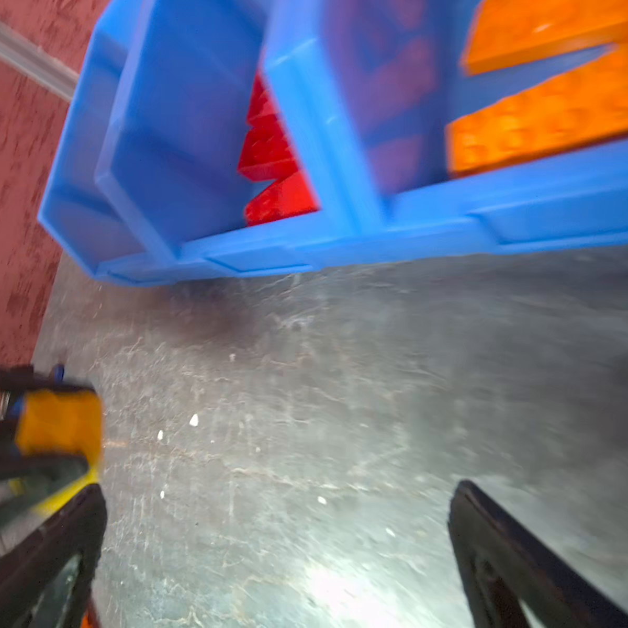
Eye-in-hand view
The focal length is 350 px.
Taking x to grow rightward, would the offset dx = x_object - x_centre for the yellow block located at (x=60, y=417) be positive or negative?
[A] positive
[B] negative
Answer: [B] negative
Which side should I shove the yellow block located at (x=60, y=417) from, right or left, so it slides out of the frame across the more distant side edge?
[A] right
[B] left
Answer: [B] left
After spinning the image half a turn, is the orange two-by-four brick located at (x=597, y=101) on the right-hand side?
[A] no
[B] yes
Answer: [A] no
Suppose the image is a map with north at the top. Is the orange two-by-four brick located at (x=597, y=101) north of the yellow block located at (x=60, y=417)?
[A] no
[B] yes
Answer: [B] yes
